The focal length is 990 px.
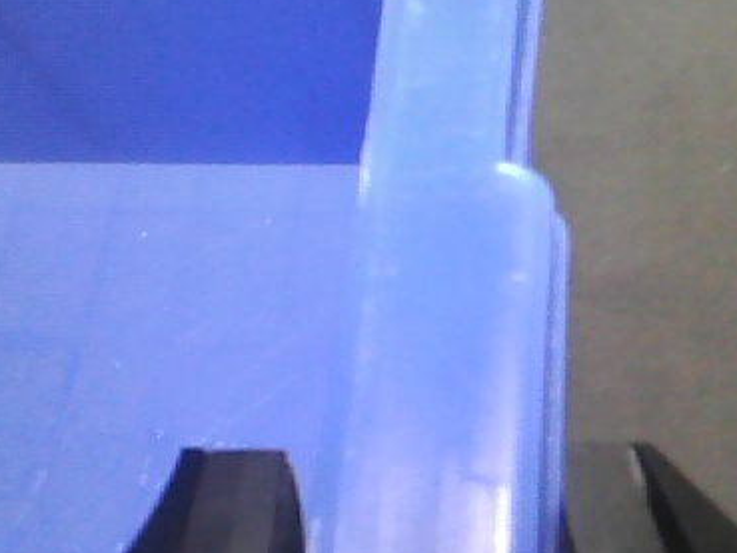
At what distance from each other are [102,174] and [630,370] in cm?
35.7

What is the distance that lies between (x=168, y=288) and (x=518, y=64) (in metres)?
0.207

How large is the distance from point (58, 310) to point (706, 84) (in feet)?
1.862

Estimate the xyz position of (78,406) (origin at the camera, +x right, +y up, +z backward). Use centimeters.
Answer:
(-8.2, -3.7, -29.0)

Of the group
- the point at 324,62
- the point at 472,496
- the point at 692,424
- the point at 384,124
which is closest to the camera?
the point at 472,496

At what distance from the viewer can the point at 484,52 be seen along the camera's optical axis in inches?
4.24

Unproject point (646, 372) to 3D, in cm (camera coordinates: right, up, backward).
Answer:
(16.2, -5.6, -57.8)

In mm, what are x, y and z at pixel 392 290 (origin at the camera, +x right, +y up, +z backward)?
(2, -1, -101)

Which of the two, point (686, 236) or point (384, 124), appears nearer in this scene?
point (384, 124)

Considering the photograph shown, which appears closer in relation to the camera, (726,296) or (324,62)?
(324,62)

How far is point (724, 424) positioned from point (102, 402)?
38.0cm

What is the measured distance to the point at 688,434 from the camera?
54.6 cm

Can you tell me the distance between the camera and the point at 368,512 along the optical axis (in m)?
0.091

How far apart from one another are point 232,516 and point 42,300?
0.753 feet

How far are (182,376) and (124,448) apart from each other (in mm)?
26

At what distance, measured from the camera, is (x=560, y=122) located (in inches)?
28.73

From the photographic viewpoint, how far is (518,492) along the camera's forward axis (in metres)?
0.093

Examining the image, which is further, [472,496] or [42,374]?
[42,374]

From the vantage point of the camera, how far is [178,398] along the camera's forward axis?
261mm

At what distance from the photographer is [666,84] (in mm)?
736

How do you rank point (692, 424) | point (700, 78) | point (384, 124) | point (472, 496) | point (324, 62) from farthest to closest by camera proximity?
point (700, 78) > point (692, 424) > point (324, 62) > point (384, 124) > point (472, 496)

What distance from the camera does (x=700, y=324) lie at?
1.945ft

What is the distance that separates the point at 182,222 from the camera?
1.063 feet
